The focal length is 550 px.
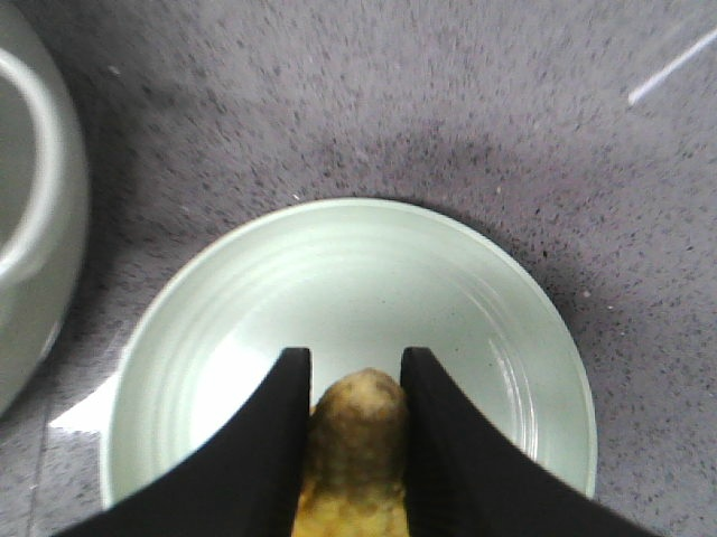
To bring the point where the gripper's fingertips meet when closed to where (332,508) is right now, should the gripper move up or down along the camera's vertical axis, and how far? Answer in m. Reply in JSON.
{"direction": "down", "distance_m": 0.018}

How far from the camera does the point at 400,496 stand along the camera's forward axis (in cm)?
10.8

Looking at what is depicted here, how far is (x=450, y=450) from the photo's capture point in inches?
3.13

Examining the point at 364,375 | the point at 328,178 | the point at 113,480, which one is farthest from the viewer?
the point at 328,178

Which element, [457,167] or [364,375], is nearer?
[364,375]

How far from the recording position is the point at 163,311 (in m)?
0.222

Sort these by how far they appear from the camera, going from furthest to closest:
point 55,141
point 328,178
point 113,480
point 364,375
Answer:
point 328,178 > point 113,480 > point 55,141 > point 364,375

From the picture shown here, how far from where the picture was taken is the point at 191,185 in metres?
0.249

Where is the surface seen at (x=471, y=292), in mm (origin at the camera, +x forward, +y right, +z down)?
(237, 48, 18)

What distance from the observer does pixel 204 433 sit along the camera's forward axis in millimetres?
236

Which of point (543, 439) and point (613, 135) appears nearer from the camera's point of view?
point (543, 439)

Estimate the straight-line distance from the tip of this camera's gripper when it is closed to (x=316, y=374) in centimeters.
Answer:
12.6

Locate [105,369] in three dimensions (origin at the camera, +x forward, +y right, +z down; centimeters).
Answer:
(24.2, -11.0, 5.1)

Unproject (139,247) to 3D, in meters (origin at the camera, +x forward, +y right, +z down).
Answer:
(0.245, -0.097, -0.002)

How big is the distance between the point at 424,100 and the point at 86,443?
0.215 m

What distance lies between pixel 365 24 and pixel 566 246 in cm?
14.2

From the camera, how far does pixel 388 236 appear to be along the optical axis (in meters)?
0.234

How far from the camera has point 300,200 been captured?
252 mm

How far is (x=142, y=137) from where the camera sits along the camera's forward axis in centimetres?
25.1

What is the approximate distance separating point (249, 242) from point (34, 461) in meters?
0.133

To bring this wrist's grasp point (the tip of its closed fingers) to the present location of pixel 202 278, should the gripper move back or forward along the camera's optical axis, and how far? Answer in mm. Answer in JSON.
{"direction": "forward", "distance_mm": 104}

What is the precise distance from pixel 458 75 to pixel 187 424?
20.0 centimetres

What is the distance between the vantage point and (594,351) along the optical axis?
0.260 metres

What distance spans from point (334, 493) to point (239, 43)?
8.54 inches

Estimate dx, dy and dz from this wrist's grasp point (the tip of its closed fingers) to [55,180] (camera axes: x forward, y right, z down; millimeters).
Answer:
(15, -74, -47)

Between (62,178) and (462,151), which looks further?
(462,151)

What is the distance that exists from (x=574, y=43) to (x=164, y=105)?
19.8 centimetres
